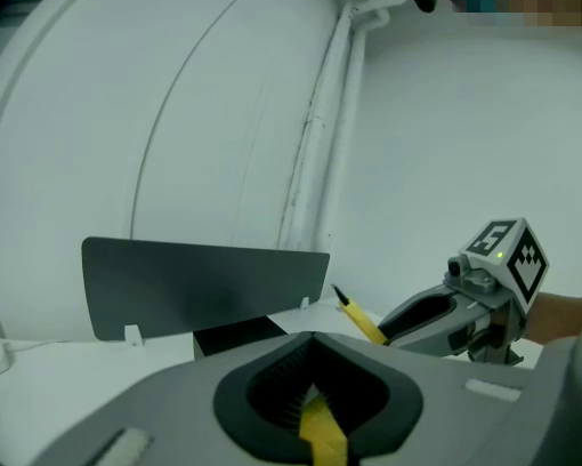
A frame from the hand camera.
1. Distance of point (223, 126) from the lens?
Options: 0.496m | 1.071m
0.496m
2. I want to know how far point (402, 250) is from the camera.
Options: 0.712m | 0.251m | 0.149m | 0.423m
0.712m
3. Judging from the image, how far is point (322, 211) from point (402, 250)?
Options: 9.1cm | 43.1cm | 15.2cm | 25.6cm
43.1cm
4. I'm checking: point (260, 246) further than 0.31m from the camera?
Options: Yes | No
Yes
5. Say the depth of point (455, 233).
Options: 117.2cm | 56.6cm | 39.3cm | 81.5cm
56.6cm
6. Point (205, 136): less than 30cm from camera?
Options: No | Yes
No
